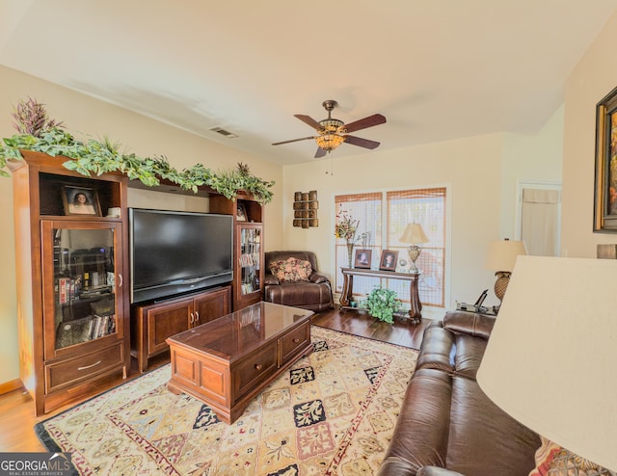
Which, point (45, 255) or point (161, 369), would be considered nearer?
point (45, 255)

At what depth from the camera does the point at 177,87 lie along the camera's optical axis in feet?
8.24

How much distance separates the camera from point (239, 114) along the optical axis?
3082mm

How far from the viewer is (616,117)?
1.45 metres

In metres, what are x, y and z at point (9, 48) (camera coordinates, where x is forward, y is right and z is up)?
(2.00, -2.31, 1.46)

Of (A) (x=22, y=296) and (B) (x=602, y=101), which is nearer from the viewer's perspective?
(B) (x=602, y=101)

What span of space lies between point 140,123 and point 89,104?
0.49 metres

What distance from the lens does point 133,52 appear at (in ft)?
6.62

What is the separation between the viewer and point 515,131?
3.53 meters

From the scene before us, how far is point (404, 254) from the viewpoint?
436 centimetres

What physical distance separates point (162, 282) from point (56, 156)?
1442mm

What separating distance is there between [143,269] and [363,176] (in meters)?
3.65

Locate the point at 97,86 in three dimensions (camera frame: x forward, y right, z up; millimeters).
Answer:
(2510, -2040, 1470)

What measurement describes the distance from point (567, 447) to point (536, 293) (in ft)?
0.86

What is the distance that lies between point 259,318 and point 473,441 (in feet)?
6.51

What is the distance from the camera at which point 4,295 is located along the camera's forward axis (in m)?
2.23

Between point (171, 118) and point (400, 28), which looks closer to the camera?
point (400, 28)

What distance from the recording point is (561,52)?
6.42ft

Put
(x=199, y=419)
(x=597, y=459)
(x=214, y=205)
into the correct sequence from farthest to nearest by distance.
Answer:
1. (x=214, y=205)
2. (x=199, y=419)
3. (x=597, y=459)

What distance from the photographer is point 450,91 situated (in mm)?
2529

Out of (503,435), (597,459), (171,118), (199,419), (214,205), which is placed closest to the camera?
(597,459)

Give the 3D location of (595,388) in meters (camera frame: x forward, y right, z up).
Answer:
(0.42, 0.46, -0.24)

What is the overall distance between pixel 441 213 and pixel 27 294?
4.82 m
